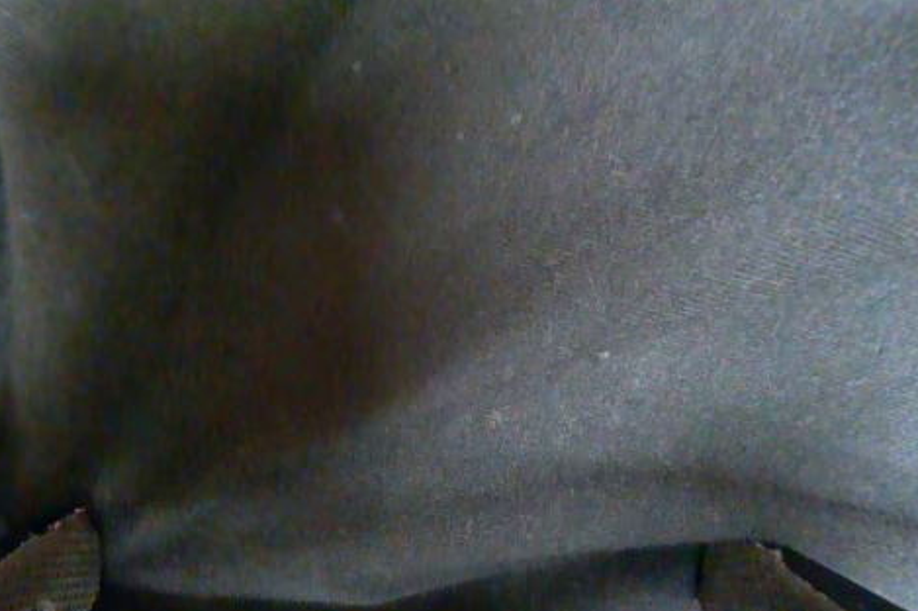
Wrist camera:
- How far are the fingers' ends from the fabric located at (x=433, y=279)?
A: 0.132 metres
B: 0.238 metres
C: 0.073 metres
D: 0.041 metres
- D
